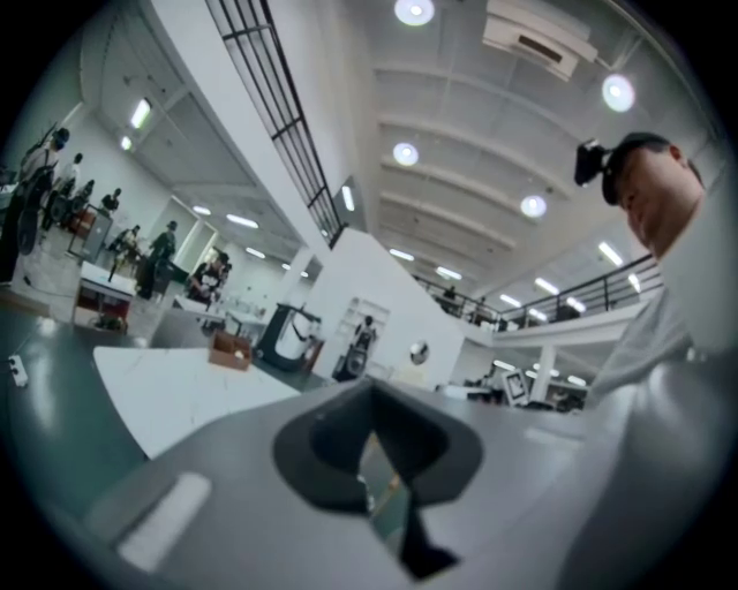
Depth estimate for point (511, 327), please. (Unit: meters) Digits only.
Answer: 5.162
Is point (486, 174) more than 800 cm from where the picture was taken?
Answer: no
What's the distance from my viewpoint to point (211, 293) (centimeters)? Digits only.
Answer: 216.4
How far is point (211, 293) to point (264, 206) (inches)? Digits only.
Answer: 80.0
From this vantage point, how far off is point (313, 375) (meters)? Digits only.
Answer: 3.147
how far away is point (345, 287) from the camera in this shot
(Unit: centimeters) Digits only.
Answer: 419.4
